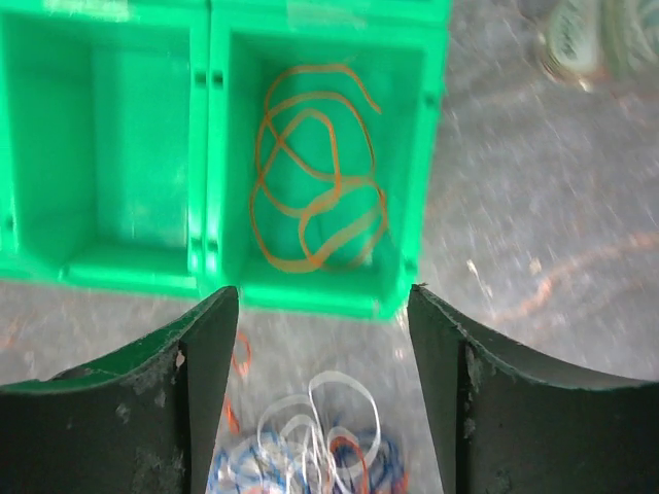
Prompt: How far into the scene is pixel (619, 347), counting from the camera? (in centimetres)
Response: ~31.5 cm

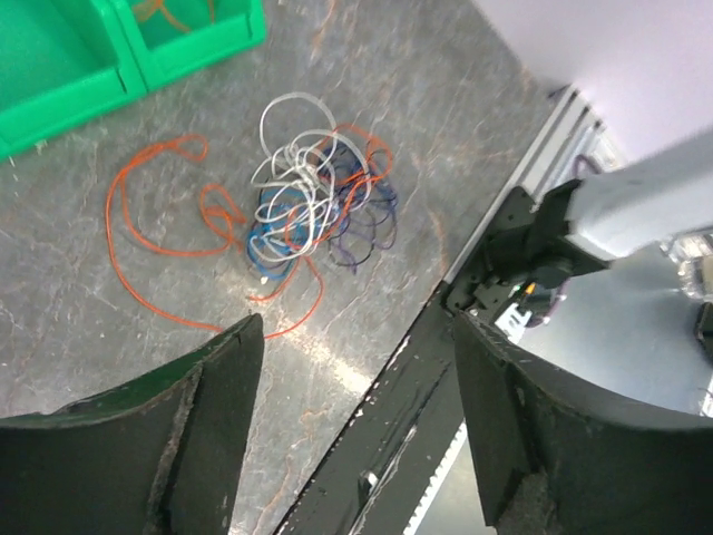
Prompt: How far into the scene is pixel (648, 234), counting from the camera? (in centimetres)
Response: ~34.1 cm

